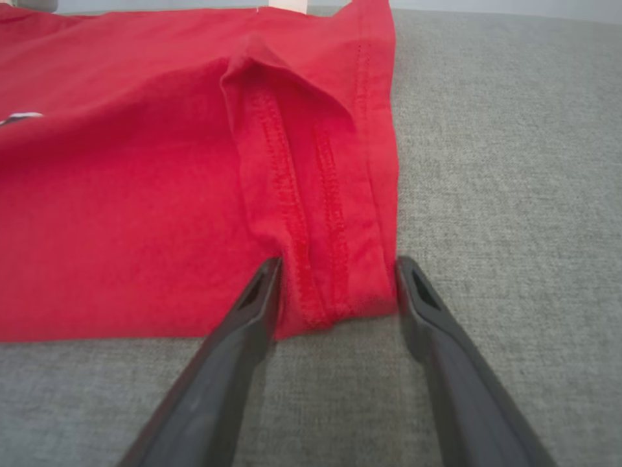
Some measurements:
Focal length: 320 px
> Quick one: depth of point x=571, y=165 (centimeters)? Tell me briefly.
Looks like 12.0 centimetres.
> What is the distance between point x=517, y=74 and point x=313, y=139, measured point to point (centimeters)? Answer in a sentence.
It comes to 13.4 centimetres.
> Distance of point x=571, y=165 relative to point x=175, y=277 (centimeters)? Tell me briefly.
Estimated: 15.7 centimetres.
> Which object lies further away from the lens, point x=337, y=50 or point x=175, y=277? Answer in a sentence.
That's point x=337, y=50.
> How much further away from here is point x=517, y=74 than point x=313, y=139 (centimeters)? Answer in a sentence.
Point x=517, y=74 is 4.5 centimetres farther back.
